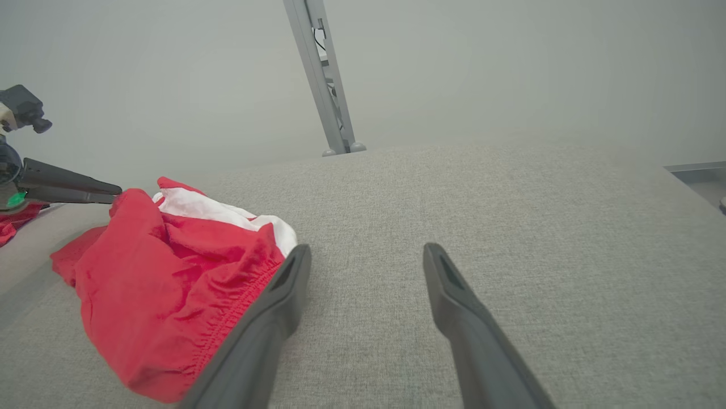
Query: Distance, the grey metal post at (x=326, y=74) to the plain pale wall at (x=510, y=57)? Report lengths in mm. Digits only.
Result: 372
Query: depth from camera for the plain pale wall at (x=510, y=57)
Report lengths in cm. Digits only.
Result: 54.0
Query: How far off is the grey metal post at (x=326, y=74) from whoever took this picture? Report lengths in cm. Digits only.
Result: 59.4
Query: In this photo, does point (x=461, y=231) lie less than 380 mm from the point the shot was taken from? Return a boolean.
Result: True
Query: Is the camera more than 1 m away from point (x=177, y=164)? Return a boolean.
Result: False
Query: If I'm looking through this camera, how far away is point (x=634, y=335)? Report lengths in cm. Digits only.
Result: 14.9
